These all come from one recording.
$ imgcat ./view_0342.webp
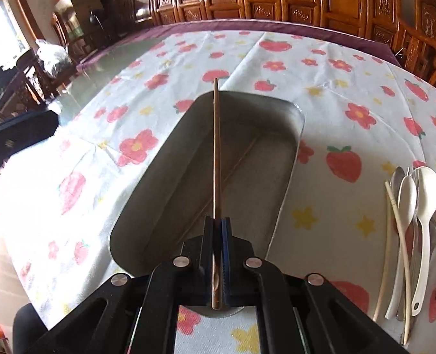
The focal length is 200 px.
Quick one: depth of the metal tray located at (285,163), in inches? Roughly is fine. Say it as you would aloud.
eight inches
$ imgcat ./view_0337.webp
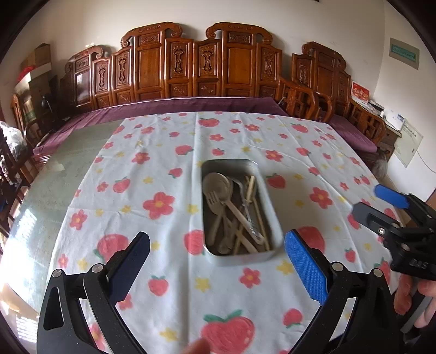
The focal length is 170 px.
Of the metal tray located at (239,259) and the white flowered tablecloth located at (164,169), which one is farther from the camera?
the white flowered tablecloth
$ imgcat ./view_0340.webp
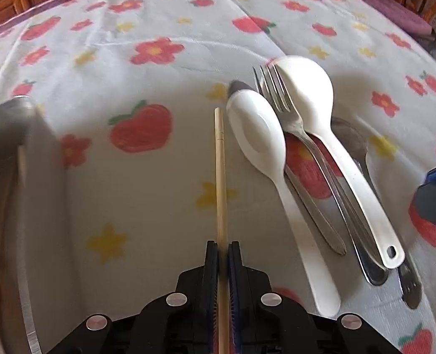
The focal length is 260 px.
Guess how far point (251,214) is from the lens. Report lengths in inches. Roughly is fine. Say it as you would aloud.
six inches
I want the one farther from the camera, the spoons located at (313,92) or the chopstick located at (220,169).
the spoons
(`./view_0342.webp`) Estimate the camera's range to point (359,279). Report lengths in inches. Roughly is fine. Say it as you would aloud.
five inches
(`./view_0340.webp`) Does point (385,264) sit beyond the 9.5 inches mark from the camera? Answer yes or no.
no
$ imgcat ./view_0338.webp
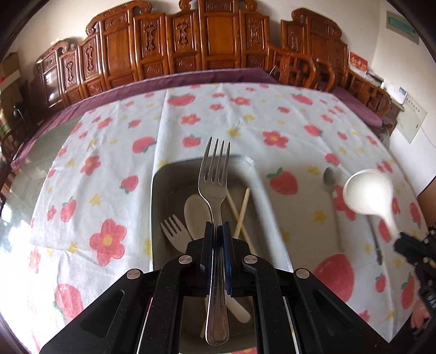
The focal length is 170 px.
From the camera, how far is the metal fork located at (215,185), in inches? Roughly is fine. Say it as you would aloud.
six inches
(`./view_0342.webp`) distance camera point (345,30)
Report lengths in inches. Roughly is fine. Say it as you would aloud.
twenty-seven inches
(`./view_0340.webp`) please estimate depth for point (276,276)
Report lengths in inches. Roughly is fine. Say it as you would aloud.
five inches
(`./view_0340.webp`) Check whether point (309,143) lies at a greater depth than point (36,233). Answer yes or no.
yes
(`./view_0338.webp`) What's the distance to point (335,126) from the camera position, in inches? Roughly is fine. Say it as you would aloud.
fourteen inches
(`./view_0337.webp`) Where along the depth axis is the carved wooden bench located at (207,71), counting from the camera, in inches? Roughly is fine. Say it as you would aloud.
forty-two inches
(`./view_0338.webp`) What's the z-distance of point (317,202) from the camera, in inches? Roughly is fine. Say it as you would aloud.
nine inches
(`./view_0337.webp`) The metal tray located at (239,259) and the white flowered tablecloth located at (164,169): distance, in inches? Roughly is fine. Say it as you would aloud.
twelve inches
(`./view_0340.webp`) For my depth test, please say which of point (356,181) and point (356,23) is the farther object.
point (356,23)
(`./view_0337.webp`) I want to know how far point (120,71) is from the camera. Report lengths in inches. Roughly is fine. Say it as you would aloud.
thirty-nine inches
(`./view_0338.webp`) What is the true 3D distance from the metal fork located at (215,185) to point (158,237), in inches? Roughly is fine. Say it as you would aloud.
three inches
